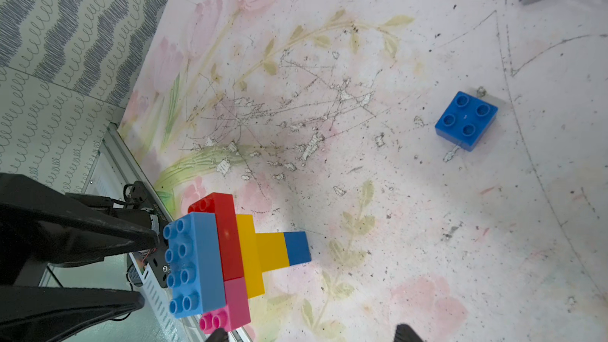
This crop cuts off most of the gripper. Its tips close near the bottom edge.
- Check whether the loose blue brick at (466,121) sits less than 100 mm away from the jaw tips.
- no
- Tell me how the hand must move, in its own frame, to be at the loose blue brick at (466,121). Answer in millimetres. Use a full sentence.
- In the gripper frame, the offset from the fingertips to the loose blue brick at (466,121) is 122 mm to the right, 48 mm up and 142 mm forward.
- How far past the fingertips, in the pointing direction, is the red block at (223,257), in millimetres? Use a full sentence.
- Counting only the direction the gripper points, the red block at (223,257) is ahead of the jaw tips by 79 mm.
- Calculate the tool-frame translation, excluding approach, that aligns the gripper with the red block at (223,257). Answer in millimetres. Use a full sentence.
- To line the gripper up with the red block at (223,257) in its own frame, it should move 61 mm to the left and 28 mm down.
